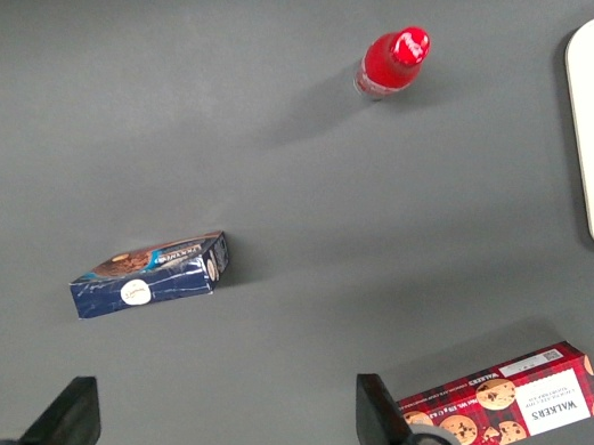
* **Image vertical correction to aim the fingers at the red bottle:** up
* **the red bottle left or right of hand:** right
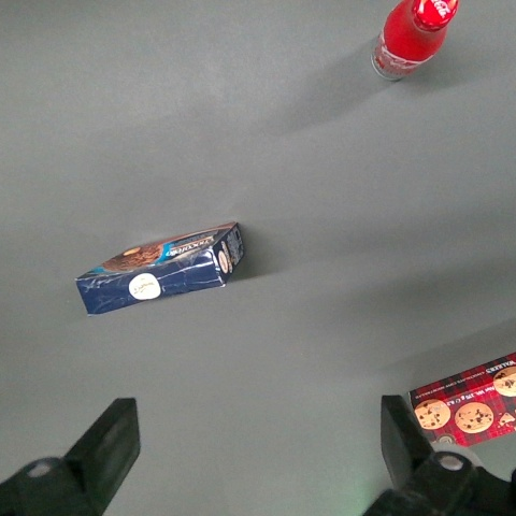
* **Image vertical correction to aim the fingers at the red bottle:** up
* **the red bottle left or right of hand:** right
